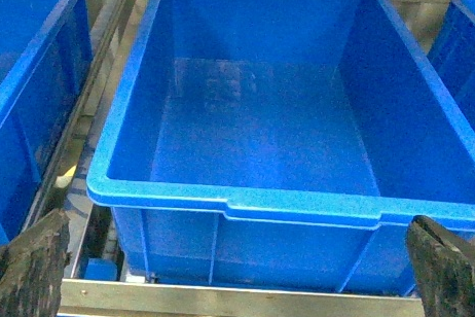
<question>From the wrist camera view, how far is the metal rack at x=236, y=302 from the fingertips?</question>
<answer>34.5 centimetres</answer>
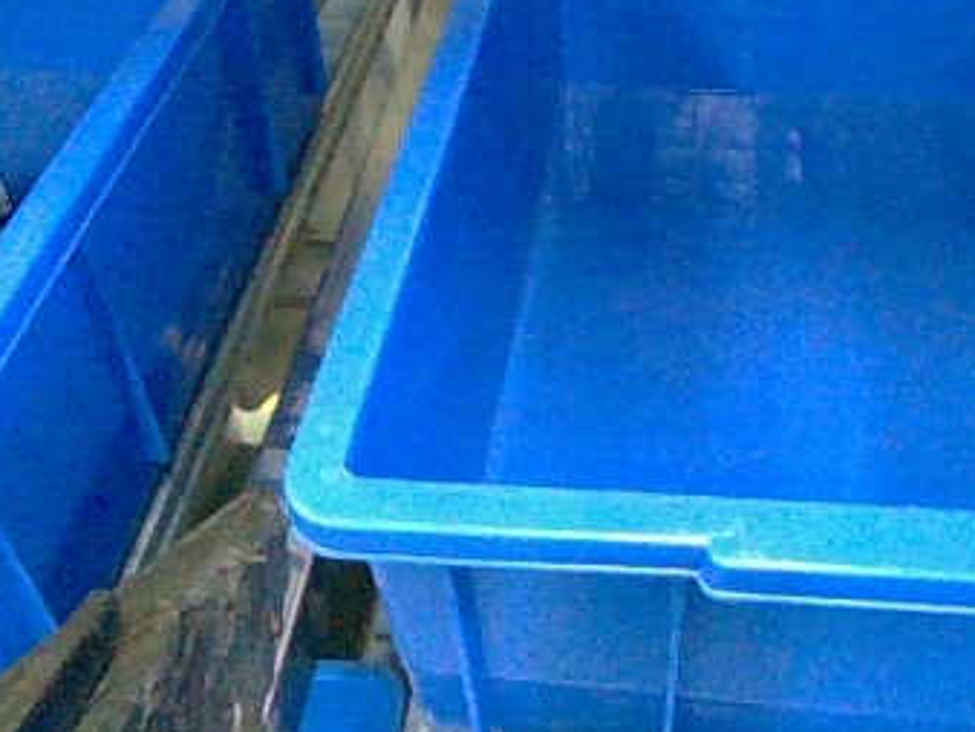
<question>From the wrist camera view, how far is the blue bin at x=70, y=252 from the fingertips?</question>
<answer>36.4 centimetres</answer>
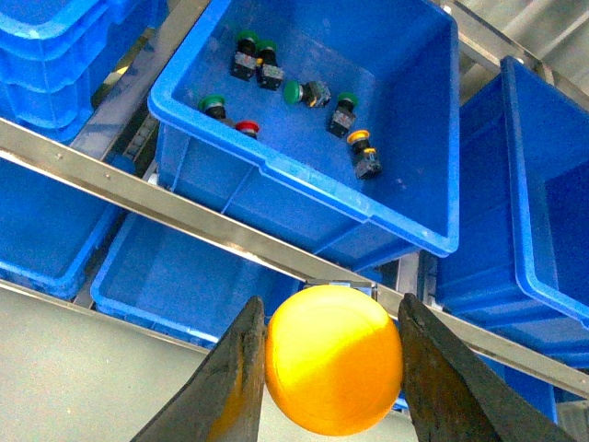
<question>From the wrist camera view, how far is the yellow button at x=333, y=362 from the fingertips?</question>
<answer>1.7 centimetres</answer>
